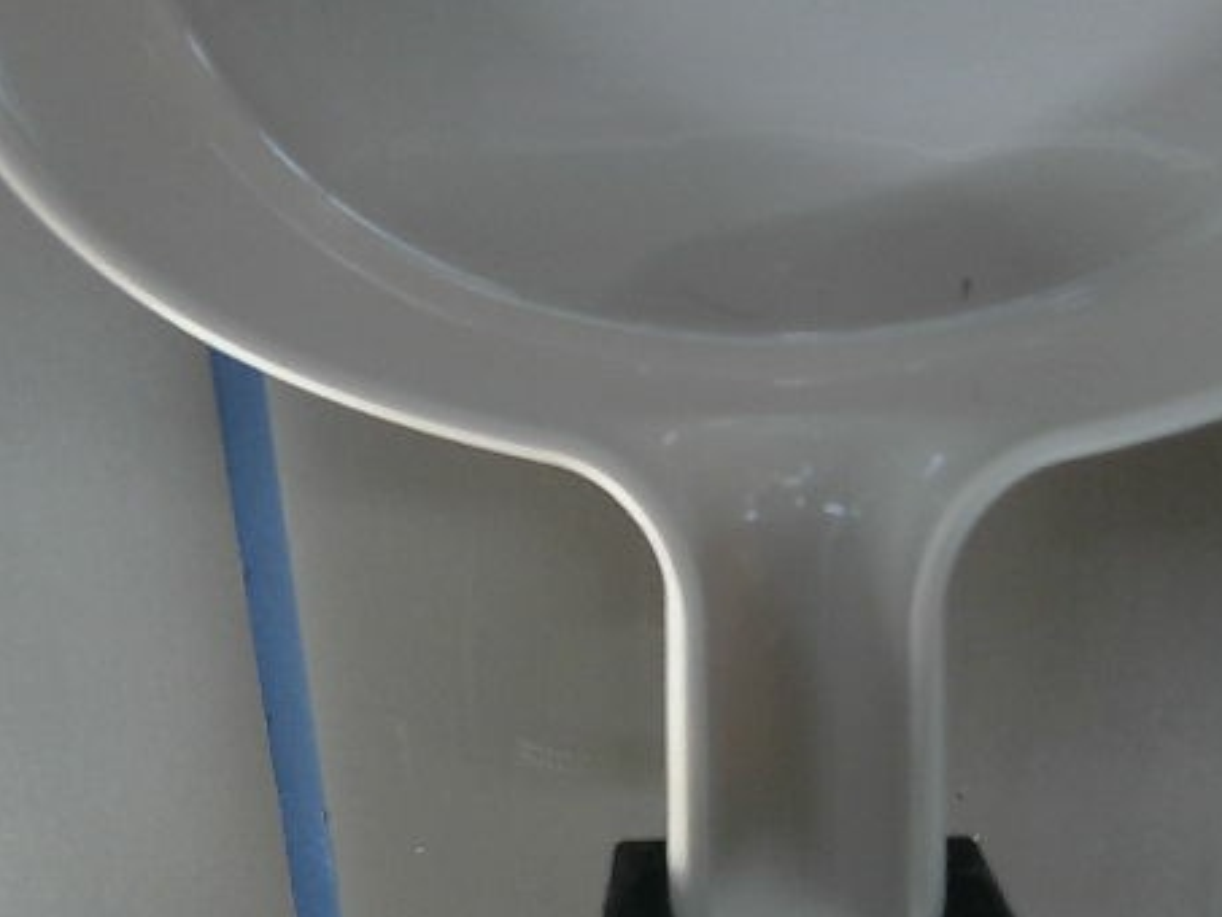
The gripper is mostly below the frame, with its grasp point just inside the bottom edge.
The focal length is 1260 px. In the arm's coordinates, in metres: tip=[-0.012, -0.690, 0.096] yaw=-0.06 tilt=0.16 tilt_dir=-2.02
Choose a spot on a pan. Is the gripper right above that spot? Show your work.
Pan: pixel (799, 168)
Where the gripper would land: (800, 899)
Offset right in the image ≈ -0.001 m
Offset up in the image ≈ 0.085 m
Image right, in the arm's axes = (cos(yaw), sin(yaw)) = (cos(-0.06), sin(-0.06)) = (0.998, -0.060)
Image up, in the arm's axes = (-sin(yaw), cos(yaw)) = (0.060, 0.998)
Move = offset right × image right + offset up × image up = -0.001 × (0.998, -0.060) + 0.085 × (0.060, 0.998) = (0.004, 0.085) m
Target = tip + move = (-0.012, -0.690) + (0.004, 0.085) = (-0.008, -0.605) m
Distance to move = √(0.004² + 0.085²) = 0.085 m
Lined up (within 0.02 m)? 0.085 ≥ 0.02, so no
